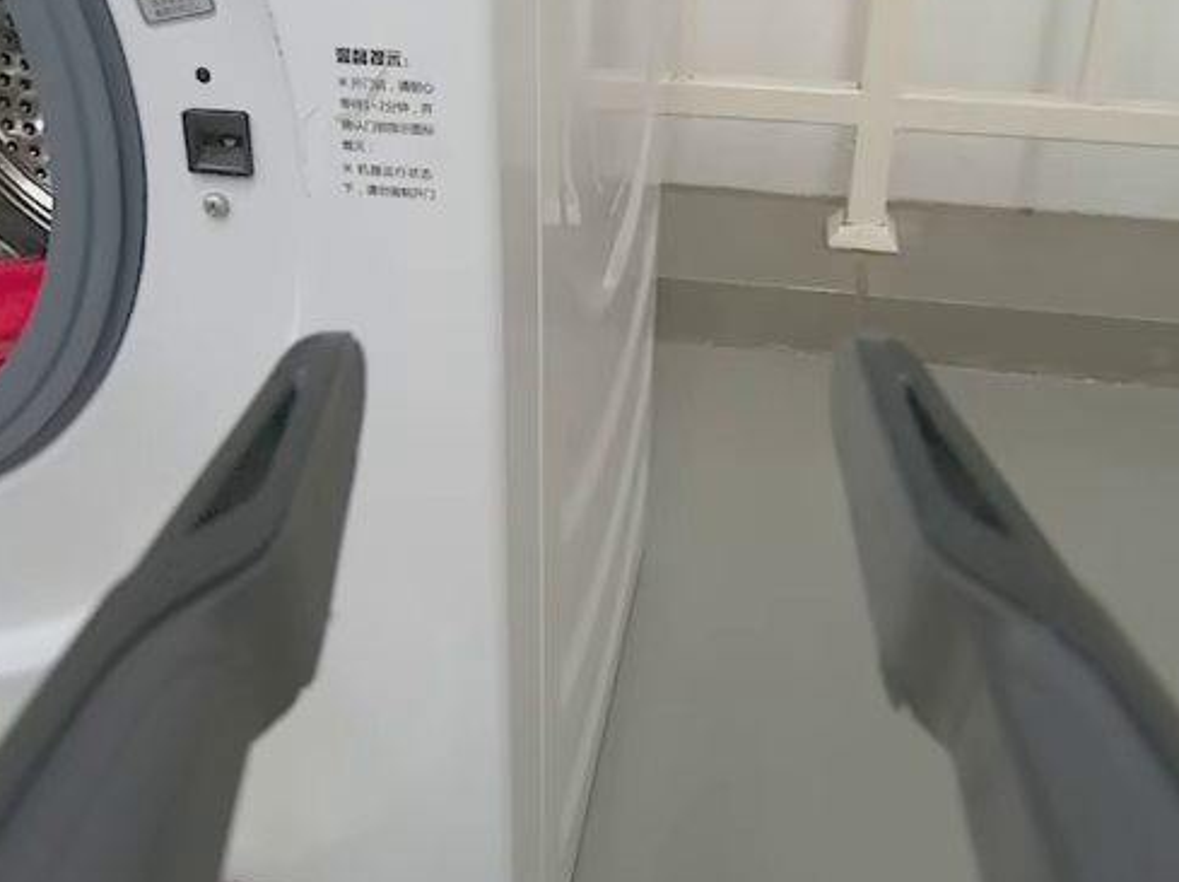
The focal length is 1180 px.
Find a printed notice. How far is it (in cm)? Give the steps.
Location: (384, 114)
Endpoints: (385, 46), (385, 201)
Size in pixels = 201 - 46 = 155 px
Physical size ≈ 4.5 cm
Depth = focal length · physical size / size in pixels = 1180 · 4.5 / 155 = 34.3 cm
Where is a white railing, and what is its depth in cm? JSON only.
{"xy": [878, 109], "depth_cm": 120.7}
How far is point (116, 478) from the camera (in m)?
0.441
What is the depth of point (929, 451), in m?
0.093
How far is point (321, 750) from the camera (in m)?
0.455
